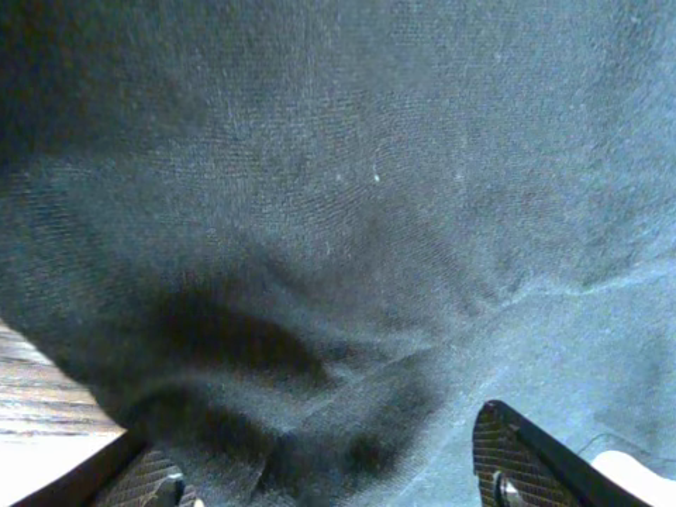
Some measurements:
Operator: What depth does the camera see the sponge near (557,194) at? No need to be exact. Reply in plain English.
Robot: The camera can't see the sponge from here.
